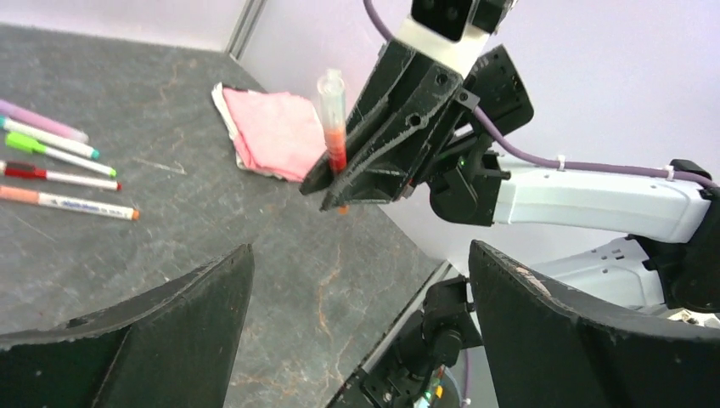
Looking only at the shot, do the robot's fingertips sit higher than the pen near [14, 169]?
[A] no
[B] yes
[A] no

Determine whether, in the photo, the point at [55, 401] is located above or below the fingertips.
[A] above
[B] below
[B] below

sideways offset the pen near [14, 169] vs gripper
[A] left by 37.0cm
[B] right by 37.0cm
[A] left by 37.0cm

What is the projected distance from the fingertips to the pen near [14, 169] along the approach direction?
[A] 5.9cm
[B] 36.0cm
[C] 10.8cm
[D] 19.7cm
[D] 19.7cm

